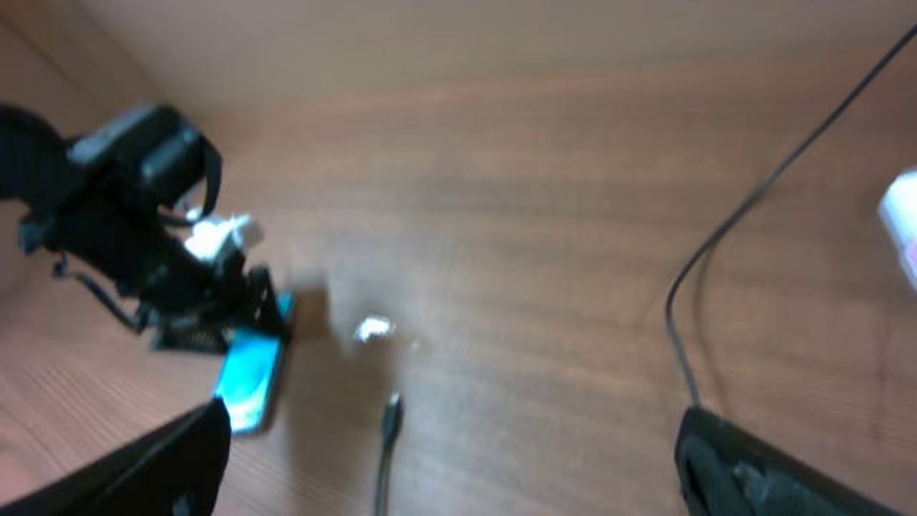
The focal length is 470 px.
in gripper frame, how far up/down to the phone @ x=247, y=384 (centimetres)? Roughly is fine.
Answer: down by 22 cm
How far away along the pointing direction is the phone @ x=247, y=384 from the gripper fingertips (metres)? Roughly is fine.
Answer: 0.27 m
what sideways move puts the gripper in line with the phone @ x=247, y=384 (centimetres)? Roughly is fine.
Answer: left by 19 cm
